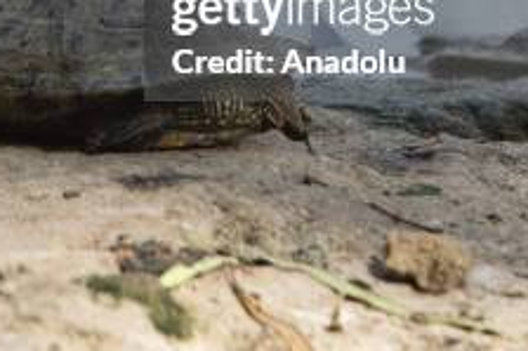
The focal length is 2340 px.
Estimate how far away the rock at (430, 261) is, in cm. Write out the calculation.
Endpoints: (380, 251), (469, 273)
Physical span ≈ 13.6 cm
Span in pixels = √((469 − 380)² + (273 − 251)²) = 92 px
Depth = focal length × physical span / span in pixels = 2340 × 13.6 / 92 = 345.9 cm
